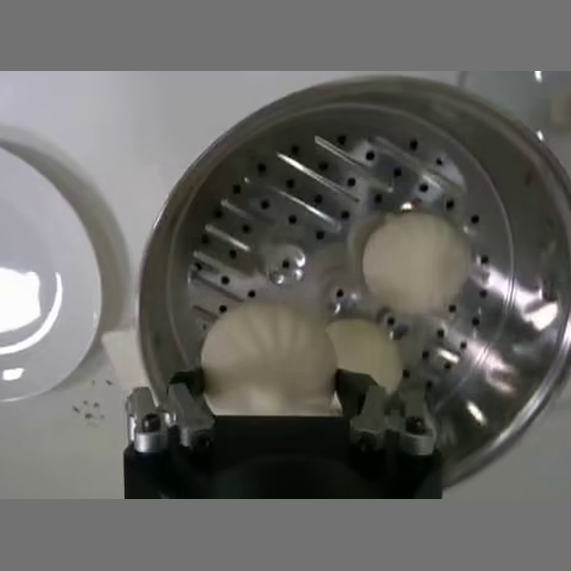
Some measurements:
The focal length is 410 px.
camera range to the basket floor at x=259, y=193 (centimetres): 31.2
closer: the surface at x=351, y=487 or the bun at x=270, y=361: surface at x=351, y=487
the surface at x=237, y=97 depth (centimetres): 42.5
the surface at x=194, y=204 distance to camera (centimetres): 30.8
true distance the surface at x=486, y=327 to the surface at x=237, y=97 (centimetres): 32.8
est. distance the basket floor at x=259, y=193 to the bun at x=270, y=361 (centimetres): 14.1
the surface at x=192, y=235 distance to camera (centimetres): 31.7
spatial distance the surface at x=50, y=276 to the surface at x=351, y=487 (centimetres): 44.7
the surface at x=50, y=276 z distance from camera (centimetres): 45.2
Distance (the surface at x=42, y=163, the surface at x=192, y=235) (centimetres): 24.1
